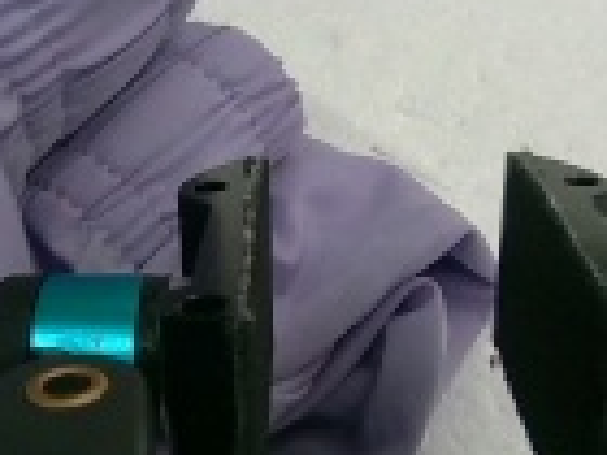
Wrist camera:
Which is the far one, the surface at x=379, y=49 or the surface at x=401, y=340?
the surface at x=379, y=49
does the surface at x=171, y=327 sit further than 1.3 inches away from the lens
yes
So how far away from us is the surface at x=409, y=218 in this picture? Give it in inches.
about 5.1 inches
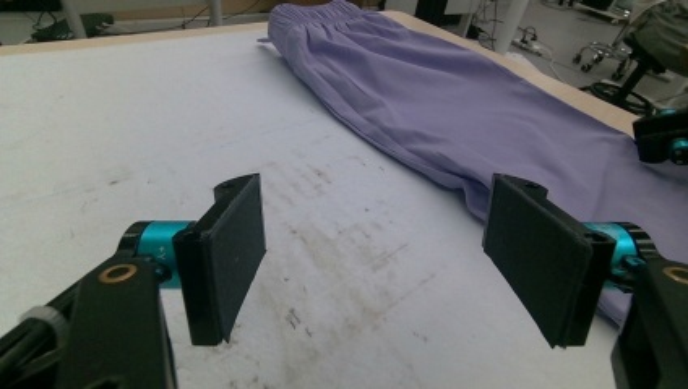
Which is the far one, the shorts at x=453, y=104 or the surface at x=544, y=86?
the surface at x=544, y=86
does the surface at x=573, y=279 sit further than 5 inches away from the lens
no
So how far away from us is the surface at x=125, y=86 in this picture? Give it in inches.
about 11.4 inches
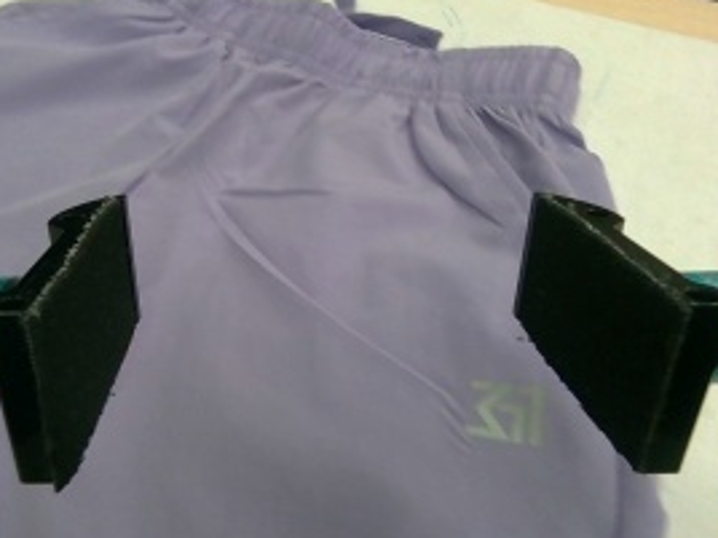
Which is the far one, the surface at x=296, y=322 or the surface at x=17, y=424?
the surface at x=296, y=322
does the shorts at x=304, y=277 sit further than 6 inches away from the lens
yes
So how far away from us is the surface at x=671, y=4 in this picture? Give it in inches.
about 13.7 inches
